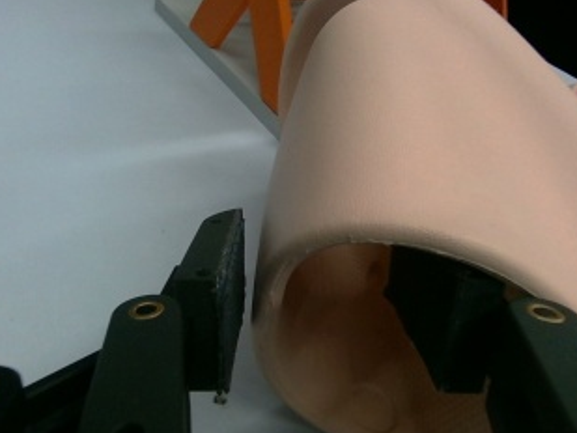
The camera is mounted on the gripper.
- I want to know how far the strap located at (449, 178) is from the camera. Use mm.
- 74 mm
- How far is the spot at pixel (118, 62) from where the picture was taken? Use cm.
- 26.7 cm
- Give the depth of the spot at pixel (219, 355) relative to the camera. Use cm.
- 7.4 cm
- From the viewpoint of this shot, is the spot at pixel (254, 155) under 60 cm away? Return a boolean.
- True
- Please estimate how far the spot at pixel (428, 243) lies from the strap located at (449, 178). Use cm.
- 1.5 cm
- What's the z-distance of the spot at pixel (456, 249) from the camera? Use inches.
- 2.6 in
